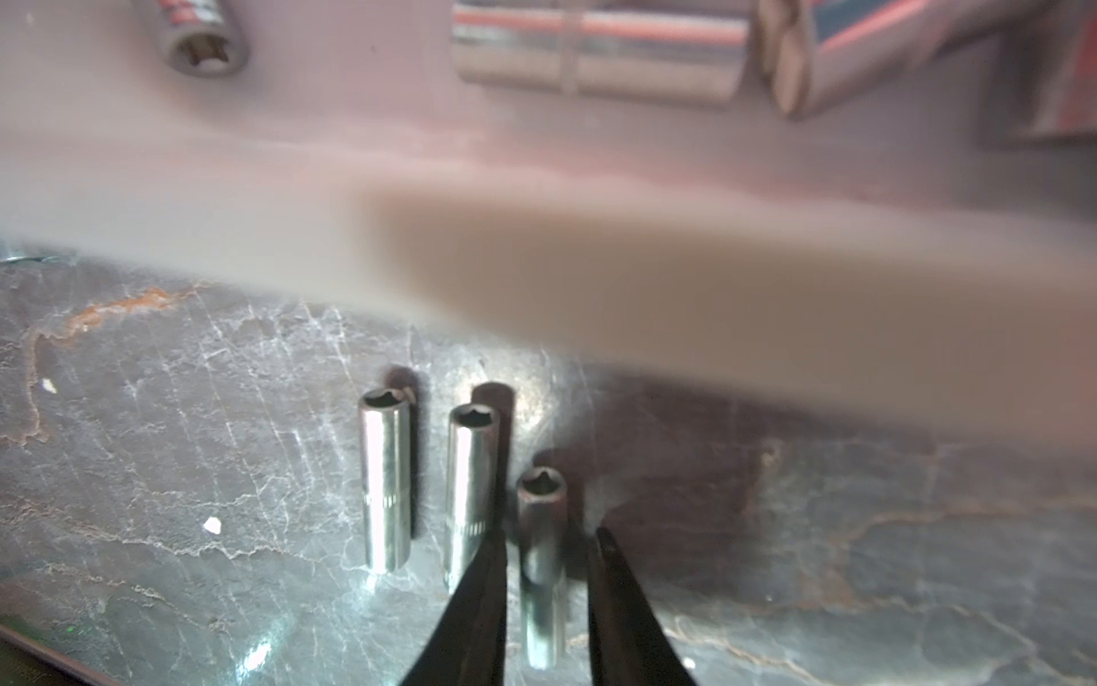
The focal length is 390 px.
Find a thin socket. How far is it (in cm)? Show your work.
Pixel: (543, 487)
Edge pixels: (521, 568), (564, 567)
Span in the image = sqrt((564 - 521)^2 + (568 - 567)^2) = 43 px
Actual span: about 1.1 cm
Depth = focal length * actual span / span in the image = 390 * 1.1 / 43 = 10.0 cm
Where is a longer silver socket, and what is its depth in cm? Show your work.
Pixel: (383, 406)
Edge pixels: (384, 389), (384, 573)
Span in the image = 573 - 389 = 184 px
Actual span: about 4.8 cm
Depth = focal length * actual span / span in the image = 390 * 4.8 / 184 = 10.2 cm
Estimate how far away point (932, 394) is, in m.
0.072
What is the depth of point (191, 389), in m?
0.126
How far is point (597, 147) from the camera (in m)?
0.075
